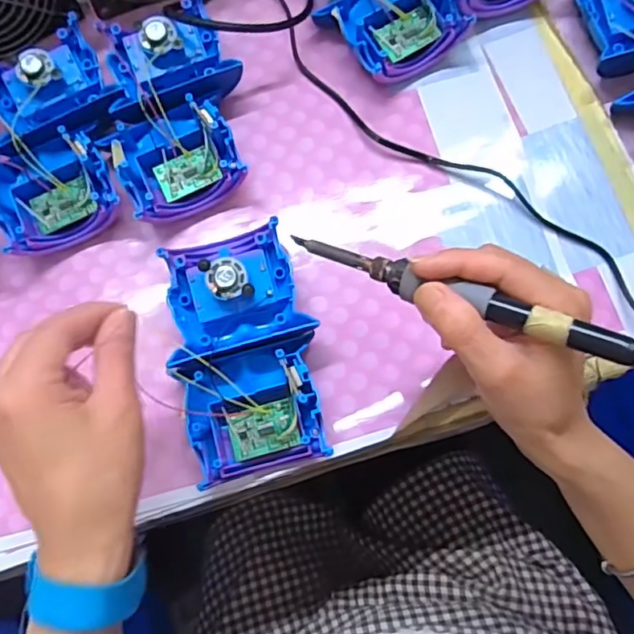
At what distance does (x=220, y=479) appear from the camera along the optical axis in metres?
0.36

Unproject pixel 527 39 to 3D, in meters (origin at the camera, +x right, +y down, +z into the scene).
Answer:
(0.160, -0.210, 0.452)

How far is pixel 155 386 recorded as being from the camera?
40.3 centimetres

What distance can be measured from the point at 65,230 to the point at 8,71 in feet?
0.42

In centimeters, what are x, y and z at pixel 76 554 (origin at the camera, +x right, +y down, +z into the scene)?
(-10.5, 10.5, 25.7)

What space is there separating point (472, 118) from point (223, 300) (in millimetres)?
227

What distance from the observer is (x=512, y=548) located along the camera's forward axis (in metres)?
0.53

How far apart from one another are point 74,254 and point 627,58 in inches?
16.29

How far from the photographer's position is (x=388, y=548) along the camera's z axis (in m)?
0.54

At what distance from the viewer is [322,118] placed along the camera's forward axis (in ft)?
1.45

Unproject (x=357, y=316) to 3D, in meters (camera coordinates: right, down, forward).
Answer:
(0.028, 0.000, 0.402)

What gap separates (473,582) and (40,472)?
0.38 meters

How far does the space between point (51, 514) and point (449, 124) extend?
14.17 inches

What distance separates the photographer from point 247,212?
42.9cm

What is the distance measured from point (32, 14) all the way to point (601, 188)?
1.435ft

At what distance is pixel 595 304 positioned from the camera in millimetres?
398

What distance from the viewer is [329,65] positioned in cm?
45.4

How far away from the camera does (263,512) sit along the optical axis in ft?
1.94
